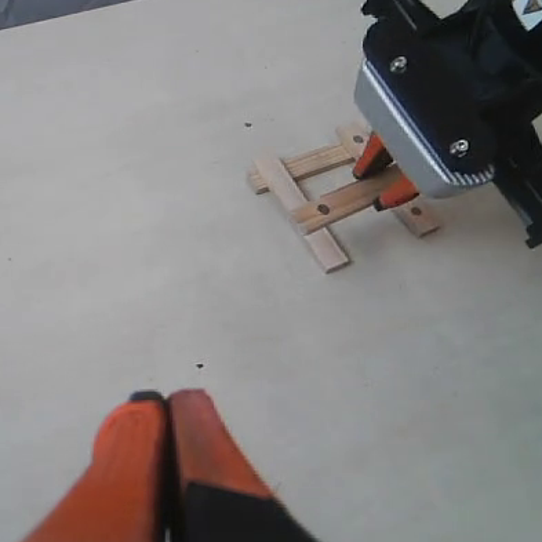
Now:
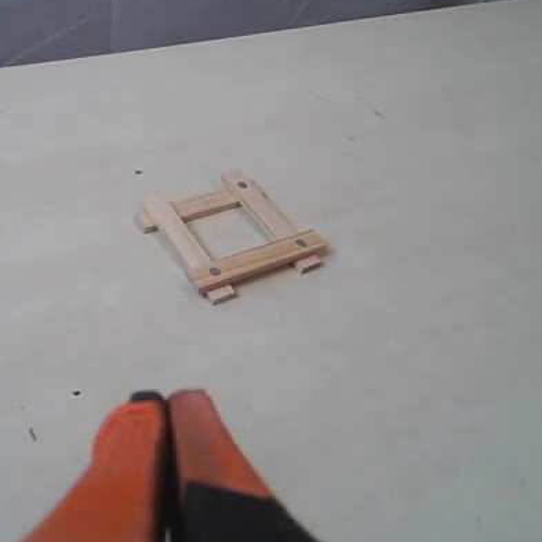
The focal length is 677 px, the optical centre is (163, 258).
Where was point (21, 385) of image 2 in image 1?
[146, 357]
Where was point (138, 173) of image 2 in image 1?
[248, 125]
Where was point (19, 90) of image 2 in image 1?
[124, 33]
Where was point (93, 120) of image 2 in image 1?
[199, 65]
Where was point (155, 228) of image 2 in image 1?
[266, 189]
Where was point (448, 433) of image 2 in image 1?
out of view
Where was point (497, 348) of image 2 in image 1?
out of view
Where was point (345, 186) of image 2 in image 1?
hidden
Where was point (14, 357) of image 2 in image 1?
[138, 329]
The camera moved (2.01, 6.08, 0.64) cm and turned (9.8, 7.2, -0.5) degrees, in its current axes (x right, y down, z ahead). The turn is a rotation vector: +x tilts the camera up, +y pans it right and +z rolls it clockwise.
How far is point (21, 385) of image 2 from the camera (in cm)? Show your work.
Match in image 1: (146, 357)
Lens distortion: small
Without the rotation = (146, 357) rotated by (-9.8, -7.2, 0.5) degrees = (56, 481)
Shift in y = 481 − 385 = 96 px
Pixels from centre = 481 − 258 = 223 px
Depth = (focal length × move down − pixels from centre × move ahead) / shift = (677 × 6.08 − 223 × 0.64) / 96 = (4116.16 − 142.72) / 96 = 3973.44 / 96 = 41.4 cm
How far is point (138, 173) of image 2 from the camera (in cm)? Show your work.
Match in image 1: (248, 125)
Lens distortion: small
Without the rotation = (248, 125) rotated by (-9.8, -7.2, 0.5) degrees = (162, 244)
Shift in y = 244 − 173 = 71 px
Pixels from centre = 244 − 258 = -14 px
Depth = (focal length × move down − pixels from centre × move ahead) / shift = (677 × 6.08 − (-14) × 0.64) / 71 = (4116.16 − (-8.96)) / 71 = 4125.12 / 71 = 58.1 cm
